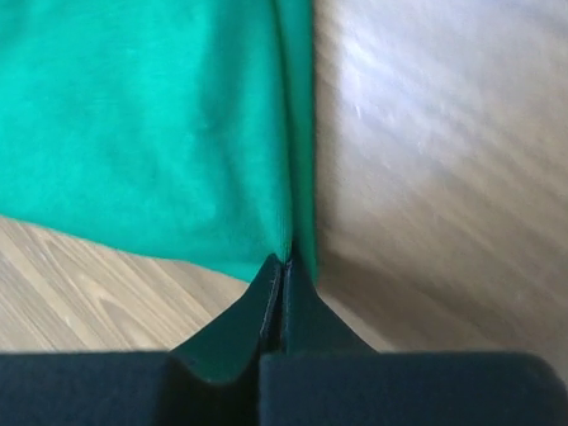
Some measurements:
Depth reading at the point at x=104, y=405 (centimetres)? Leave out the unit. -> 3.3
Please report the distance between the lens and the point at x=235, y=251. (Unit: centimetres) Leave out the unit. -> 15.8
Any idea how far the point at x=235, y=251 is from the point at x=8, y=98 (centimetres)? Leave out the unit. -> 11.5
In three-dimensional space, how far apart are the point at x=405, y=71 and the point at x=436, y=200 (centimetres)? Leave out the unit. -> 3.2
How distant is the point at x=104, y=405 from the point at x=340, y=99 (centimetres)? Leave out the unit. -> 10.7
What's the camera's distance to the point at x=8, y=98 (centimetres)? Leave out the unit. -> 19.6
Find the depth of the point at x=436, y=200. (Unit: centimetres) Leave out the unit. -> 12.1
